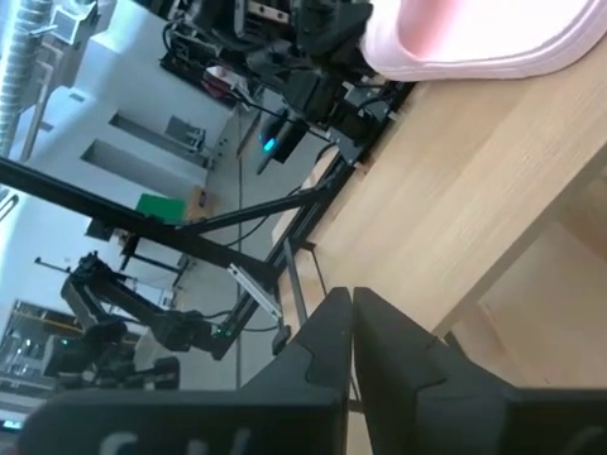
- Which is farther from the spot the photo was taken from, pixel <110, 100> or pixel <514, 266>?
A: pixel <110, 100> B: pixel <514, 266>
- A
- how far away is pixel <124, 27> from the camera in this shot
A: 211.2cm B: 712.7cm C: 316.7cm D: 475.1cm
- D
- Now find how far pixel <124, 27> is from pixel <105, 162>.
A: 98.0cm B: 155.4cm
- B
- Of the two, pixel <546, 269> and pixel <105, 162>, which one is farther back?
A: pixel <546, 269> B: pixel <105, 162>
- B
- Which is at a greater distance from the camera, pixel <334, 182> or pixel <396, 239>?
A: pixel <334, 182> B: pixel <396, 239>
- A
